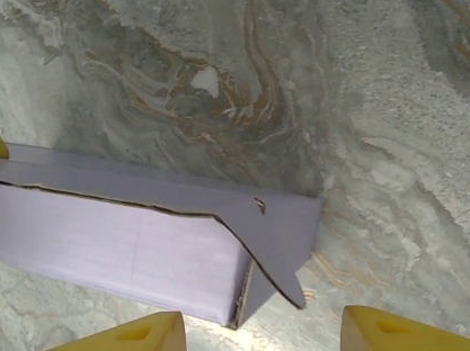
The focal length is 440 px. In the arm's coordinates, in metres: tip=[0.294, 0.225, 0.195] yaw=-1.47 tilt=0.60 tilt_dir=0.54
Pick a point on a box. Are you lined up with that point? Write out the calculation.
Box: at (203, 248)
Going straight down, the gripper lands at: (346, 247)
Gap right in the picture ≈ -0.028 m
Gap up in the picture ≈ 0.014 m
Picture right, in the arm's axes = (cos(yaw), sin(yaw)) = (cos(-1.47), sin(-1.47)) = (0.101, -0.995)
Picture up, in the arm's axes = (-sin(yaw), cos(yaw)) = (0.995, 0.101)
Move = gap right × picture right + gap up × picture up = -0.028 × (0.101, -0.995) + 0.014 × (0.995, 0.101) = (0.011, 0.029) m
Goal = tip + move = (0.294, 0.225) + (0.011, 0.029) = (0.305, 0.254) m
Length of the move = √(0.011² + 0.029²) = 0.031 m
Lined up (within 0.02 m)? 0.031 ≥ 0.02, so no
